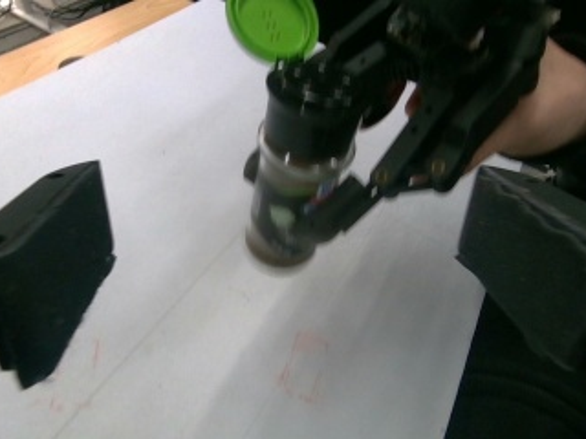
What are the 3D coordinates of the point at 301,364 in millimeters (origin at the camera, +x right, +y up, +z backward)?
(5, -102, -279)

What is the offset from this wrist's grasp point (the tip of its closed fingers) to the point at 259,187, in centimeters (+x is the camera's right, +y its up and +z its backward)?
(-1.2, 1.0, -7.3)

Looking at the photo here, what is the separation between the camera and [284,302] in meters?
0.307

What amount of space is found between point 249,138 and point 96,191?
13.57 inches

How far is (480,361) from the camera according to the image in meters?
0.307

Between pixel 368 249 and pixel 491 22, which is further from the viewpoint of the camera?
pixel 368 249

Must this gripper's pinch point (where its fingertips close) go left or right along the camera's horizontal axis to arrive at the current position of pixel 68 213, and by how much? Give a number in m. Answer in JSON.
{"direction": "left", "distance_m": 0.040}

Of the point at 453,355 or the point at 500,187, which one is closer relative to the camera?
the point at 500,187

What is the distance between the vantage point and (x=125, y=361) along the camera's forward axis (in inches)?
10.03

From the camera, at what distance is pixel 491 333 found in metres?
0.322

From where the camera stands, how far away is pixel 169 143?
0.390 meters

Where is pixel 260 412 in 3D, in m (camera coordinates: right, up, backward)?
(-0.021, -0.124, -0.254)

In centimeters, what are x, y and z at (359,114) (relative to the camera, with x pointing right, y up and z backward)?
(2.5, 3.9, -15.1)

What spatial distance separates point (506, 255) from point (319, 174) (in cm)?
8.9

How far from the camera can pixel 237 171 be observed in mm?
386

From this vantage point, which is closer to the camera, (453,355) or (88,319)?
(88,319)

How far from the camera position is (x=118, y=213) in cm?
32.7

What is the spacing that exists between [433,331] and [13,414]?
0.292 m

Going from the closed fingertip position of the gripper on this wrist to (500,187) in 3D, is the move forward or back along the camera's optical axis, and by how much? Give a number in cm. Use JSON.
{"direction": "back", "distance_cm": 2.4}

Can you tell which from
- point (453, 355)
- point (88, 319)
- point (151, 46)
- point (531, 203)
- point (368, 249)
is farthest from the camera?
point (151, 46)

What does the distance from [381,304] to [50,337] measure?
28.3 centimetres

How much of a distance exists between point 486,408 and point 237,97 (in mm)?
378

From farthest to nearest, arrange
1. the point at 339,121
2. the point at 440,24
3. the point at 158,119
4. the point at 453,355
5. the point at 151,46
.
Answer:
1. the point at 151,46
2. the point at 158,119
3. the point at 453,355
4. the point at 440,24
5. the point at 339,121

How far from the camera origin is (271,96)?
144mm

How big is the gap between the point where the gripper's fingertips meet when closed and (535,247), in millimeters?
58

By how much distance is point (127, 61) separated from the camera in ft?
1.521

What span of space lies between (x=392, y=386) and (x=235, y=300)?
0.127 metres
